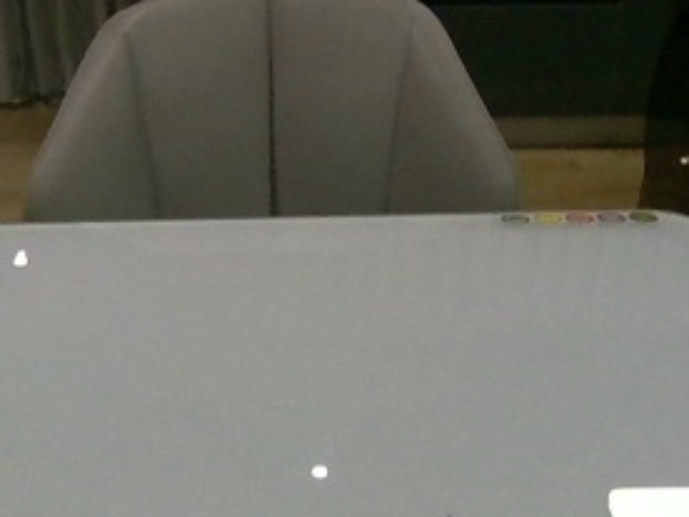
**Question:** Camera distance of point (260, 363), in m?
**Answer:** 0.669

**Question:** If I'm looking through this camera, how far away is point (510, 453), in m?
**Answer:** 0.581

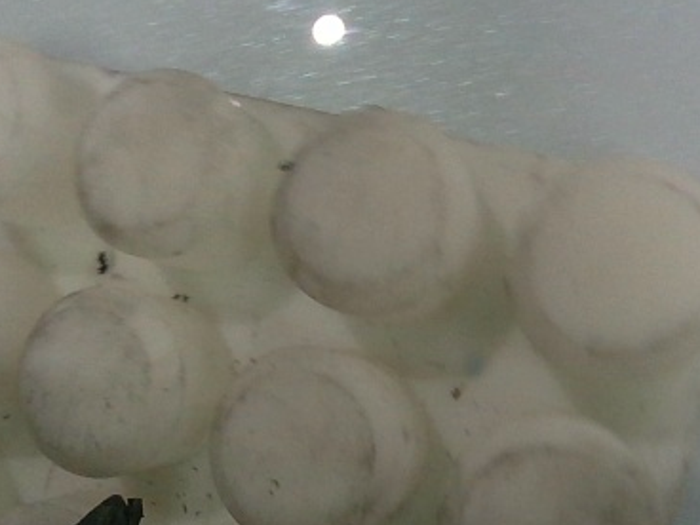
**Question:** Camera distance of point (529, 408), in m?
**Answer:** 0.094

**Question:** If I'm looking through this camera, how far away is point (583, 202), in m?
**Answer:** 0.090

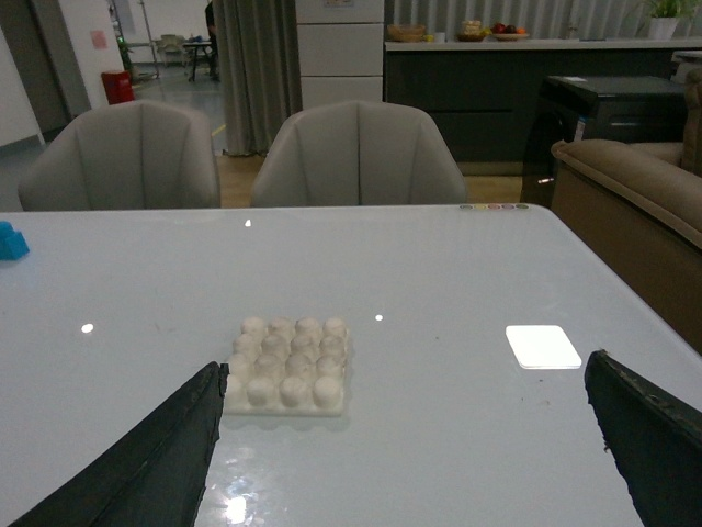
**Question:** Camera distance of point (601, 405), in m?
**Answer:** 0.093

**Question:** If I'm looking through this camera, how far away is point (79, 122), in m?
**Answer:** 1.021

